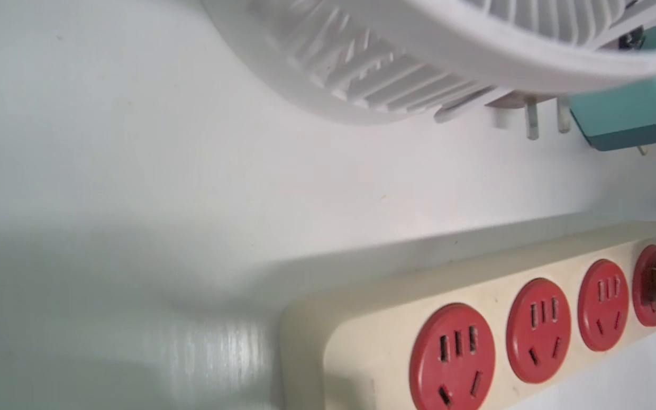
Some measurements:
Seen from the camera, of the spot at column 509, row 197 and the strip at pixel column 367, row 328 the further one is the spot at column 509, row 197.
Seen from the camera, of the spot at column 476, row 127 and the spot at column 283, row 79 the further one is the spot at column 476, row 127.
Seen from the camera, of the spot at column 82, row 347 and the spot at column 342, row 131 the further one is the spot at column 342, row 131.
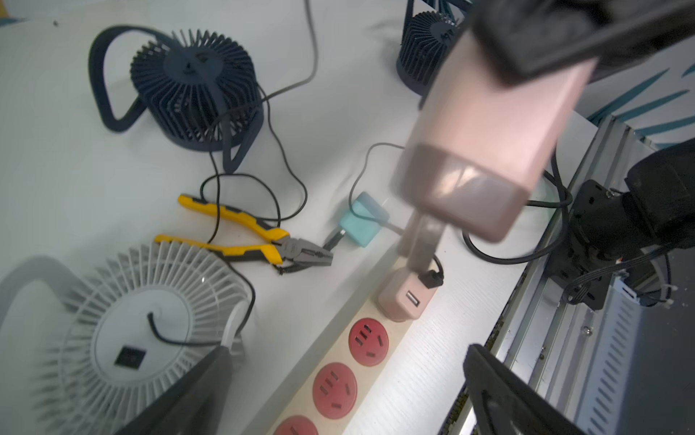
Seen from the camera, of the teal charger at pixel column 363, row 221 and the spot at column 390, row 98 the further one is the spot at column 390, row 98.
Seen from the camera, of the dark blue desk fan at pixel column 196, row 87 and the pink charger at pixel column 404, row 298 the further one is the dark blue desk fan.
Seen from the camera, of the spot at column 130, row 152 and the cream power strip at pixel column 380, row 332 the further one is the spot at column 130, row 152.
